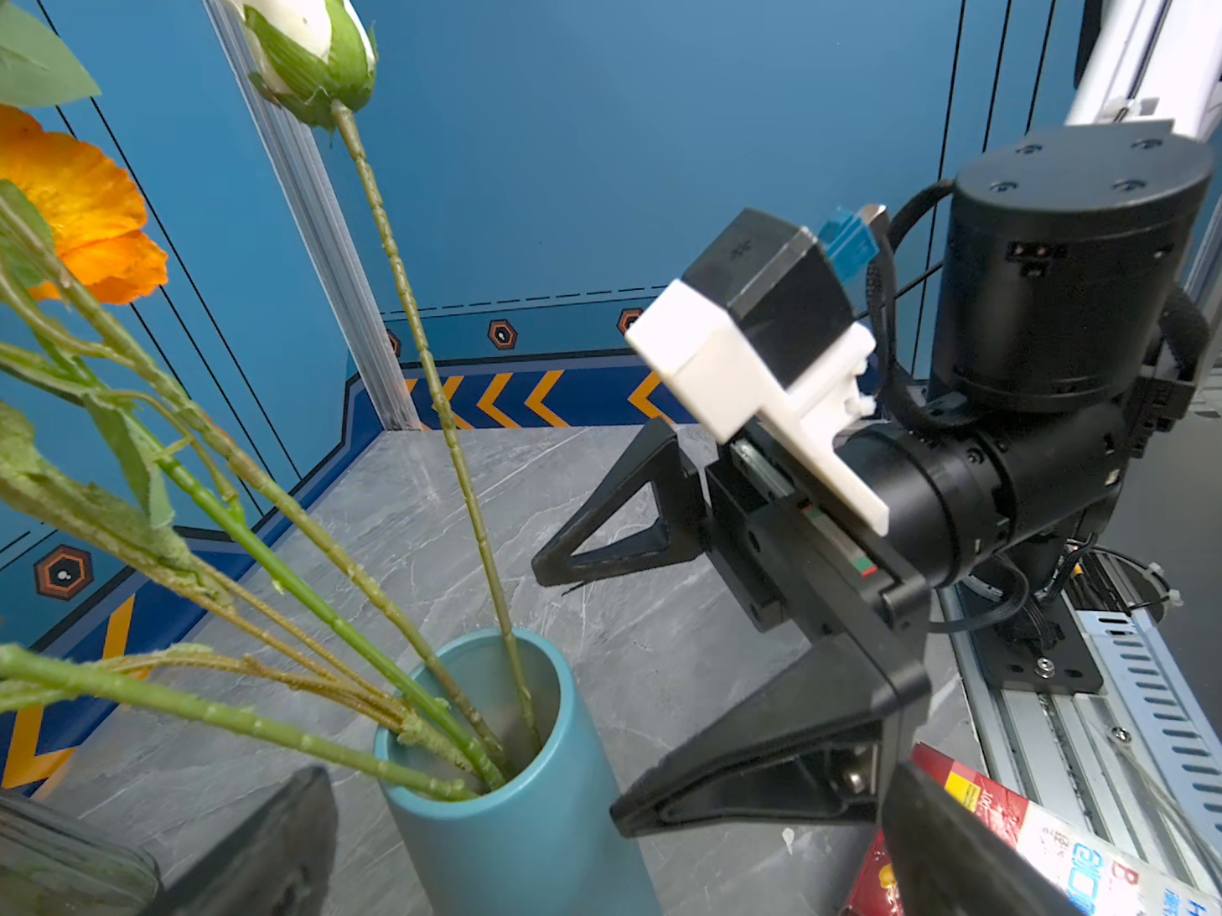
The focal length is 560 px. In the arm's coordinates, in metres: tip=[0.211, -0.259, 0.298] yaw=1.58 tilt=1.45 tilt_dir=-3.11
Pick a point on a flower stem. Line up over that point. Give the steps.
Flower stem: pixel (343, 113)
Going straight down, the gripper lands: below the image
Gap right in the image ≈ -0.082 m
Gap up in the image ≈ 0.200 m
Image right, in the arm's axes = (cos(yaw), sin(yaw)) = (cos(1.58), sin(1.58)) = (-0.009, 1.000)
Image up, in the arm's axes = (-sin(yaw), cos(yaw)) = (-1.000, -0.009)
Move = gap right × image right + gap up × image up = -0.082 × (-0.009, 1.000) + 0.200 × (-1.000, -0.009) = (-0.199, -0.084) m
Goal = tip + move = (0.211, -0.259) + (-0.199, -0.084) = (0.012, -0.343) m
Length of the move = √((-0.199)² + (-0.084)²) = 0.216 m
Lined up before moving (within 0.02 m)? 0.216 ≥ 0.02, so no
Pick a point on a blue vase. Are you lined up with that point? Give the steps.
Blue vase: pixel (533, 877)
Going straight down, the gripper lands: below the image
Gap right in the image ≈ -0.044 m
Gap up in the image ≈ 0.038 m
Image right, in the arm's axes = (cos(yaw), sin(yaw)) = (cos(1.58), sin(1.58)) = (-0.009, 1.000)
Image up, in the arm's axes = (-sin(yaw), cos(yaw)) = (-1.000, -0.009)
Move = gap right × image right + gap up × image up = -0.044 × (-0.009, 1.000) + 0.038 × (-1.000, -0.009) = (-0.038, -0.044) m
Goal = tip + move = (0.211, -0.259) + (-0.038, -0.044) = (0.173, -0.303) m
Length of the move = √((-0.038)² + (-0.044)²) = 0.058 m
Lined up (within 0.02 m)? 0.058 ≥ 0.02, so no
